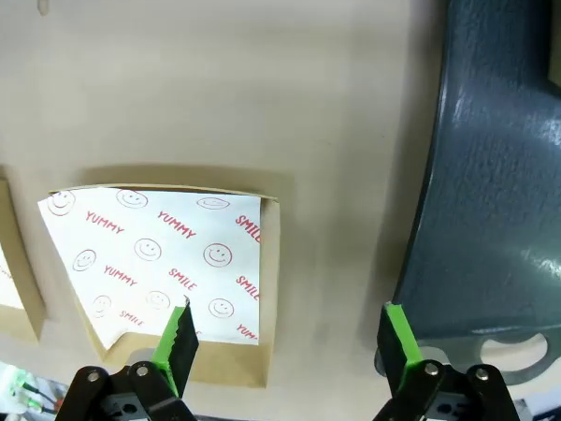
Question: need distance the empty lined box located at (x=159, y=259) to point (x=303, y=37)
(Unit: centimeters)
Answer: around 15.5 centimeters

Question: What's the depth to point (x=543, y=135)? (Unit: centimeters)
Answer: around 16.2 centimeters

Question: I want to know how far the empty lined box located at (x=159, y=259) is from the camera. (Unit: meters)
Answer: around 0.206 meters

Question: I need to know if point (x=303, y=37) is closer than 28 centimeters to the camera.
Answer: yes

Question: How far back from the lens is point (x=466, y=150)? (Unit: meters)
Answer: around 0.170 meters

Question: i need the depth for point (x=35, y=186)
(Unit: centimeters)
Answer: around 18.9 centimeters

